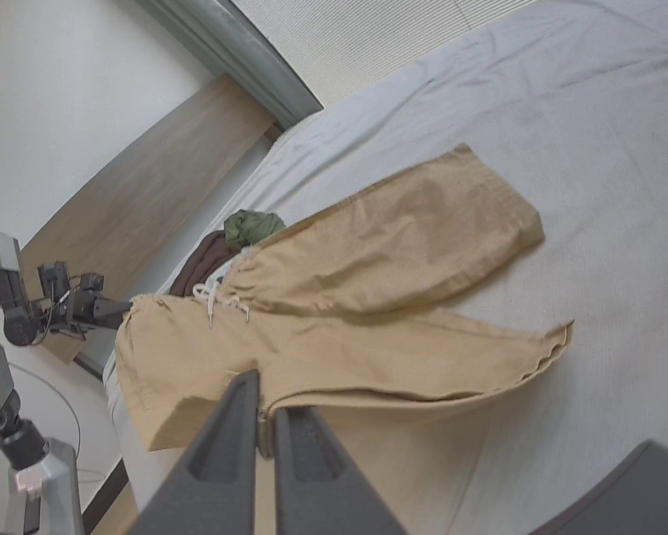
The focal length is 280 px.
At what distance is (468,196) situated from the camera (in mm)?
333

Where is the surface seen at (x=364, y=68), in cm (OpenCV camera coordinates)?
(18.5, -89.2, 111.0)

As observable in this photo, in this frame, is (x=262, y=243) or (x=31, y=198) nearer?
(x=262, y=243)

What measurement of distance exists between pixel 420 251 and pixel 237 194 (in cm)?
96.9

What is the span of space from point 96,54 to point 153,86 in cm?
33.2

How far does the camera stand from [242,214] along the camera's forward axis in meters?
0.647

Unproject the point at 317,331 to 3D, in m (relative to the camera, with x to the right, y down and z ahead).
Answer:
(-0.018, 0.075, 0.334)

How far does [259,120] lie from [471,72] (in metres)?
1.100

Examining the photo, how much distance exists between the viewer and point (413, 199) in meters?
0.398

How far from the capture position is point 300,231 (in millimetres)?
522

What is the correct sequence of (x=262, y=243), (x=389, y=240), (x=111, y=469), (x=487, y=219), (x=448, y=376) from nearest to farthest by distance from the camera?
(x=448, y=376) → (x=487, y=219) → (x=389, y=240) → (x=262, y=243) → (x=111, y=469)

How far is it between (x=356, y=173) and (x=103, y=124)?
1093 mm

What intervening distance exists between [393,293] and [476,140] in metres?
0.289

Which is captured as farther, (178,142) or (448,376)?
(178,142)

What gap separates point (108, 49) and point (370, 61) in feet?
4.104

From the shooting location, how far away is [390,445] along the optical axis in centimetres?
22.1

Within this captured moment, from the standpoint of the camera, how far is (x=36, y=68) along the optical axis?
53.7cm

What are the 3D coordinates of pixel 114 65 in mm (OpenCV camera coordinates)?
(-963, -918, 803)

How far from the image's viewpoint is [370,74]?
1.124 m

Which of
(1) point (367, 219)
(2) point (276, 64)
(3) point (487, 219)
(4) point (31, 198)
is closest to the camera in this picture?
(3) point (487, 219)

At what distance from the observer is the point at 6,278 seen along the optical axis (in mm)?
225

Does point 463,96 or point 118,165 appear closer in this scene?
point 463,96

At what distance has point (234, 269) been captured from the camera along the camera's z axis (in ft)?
1.650
